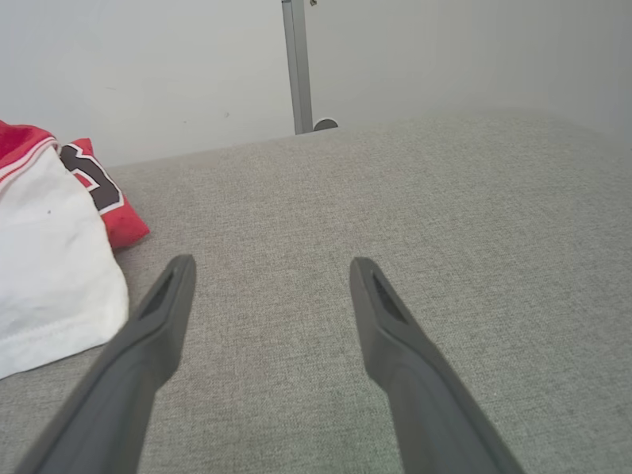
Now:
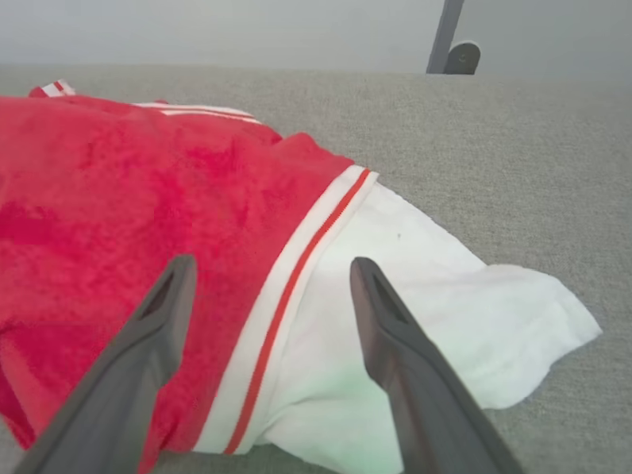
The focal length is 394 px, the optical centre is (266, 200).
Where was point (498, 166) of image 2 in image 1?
[323, 175]
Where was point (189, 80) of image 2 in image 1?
hidden
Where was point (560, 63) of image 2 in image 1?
[400, 118]
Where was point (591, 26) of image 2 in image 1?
[410, 86]
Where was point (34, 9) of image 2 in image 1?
out of view
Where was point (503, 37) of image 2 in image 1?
[350, 108]
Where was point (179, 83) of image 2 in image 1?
hidden
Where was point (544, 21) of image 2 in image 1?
[374, 90]
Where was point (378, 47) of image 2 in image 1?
[253, 135]
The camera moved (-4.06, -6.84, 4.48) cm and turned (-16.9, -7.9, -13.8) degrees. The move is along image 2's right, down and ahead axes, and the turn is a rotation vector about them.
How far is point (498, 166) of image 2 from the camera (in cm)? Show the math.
Match in image 1: (323, 175)
Lens distortion: small
With the camera's turn undone = (323, 175) rotated by (16.9, 7.9, 13.8) degrees = (405, 74)
Parallax in x = 405 - 498 = -93 px
Pixels from centre = 405 - 266 = 139 px
Depth = (focal length × move right - pixels from centre × move ahead) / parallax = (394 × (-4.06) - 139 × 4.48) / (-93) = (-1599.64 - 622.72) / (-93) = -2222.36 / (-93) = 23.9 cm
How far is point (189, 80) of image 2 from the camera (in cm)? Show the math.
Match in image 1: hidden, so can't triangulate
Estimated depth ≈ 31.1 cm
